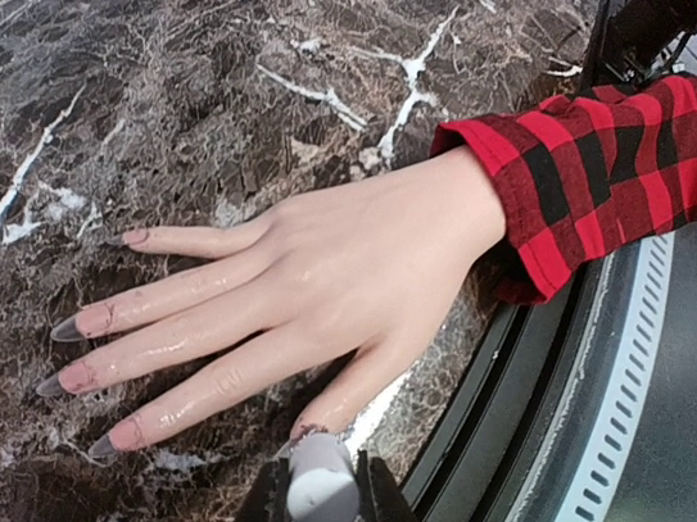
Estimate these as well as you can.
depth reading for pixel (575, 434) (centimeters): 20.3
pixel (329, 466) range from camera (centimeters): 8.4
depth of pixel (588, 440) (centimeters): 20.4
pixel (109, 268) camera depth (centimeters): 16.8
